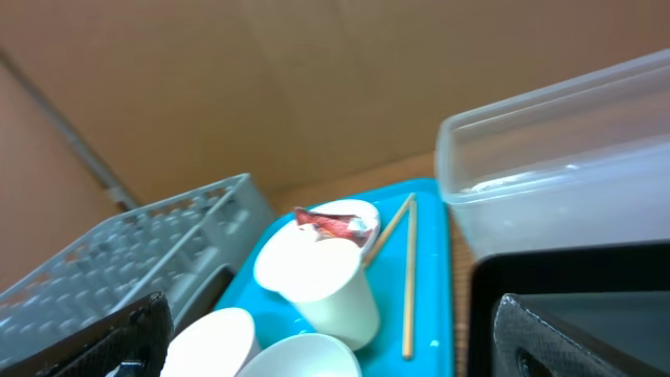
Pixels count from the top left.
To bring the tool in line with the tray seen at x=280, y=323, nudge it left.
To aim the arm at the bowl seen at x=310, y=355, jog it 0.019 m left and 0.172 m down.
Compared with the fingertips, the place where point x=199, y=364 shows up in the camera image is lower.
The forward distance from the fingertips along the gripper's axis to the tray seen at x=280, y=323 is 0.218 m.
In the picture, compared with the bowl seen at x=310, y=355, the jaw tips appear higher.
